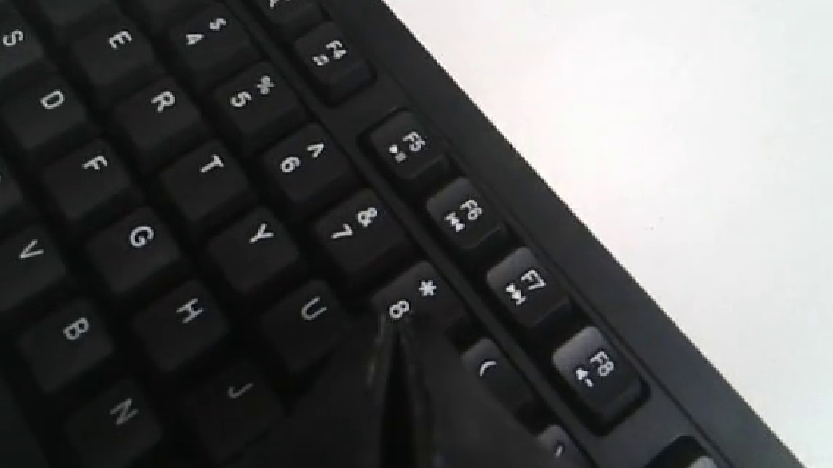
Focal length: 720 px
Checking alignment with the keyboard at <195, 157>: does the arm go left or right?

Easy: left.

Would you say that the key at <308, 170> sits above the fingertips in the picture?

Yes.

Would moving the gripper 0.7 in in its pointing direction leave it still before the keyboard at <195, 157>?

yes

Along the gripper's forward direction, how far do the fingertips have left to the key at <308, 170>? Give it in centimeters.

Close to 4.1 cm.

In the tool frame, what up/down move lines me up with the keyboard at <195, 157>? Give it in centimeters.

Go 2.9 cm up.

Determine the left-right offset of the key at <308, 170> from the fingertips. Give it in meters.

0.017 m to the left, more or less.

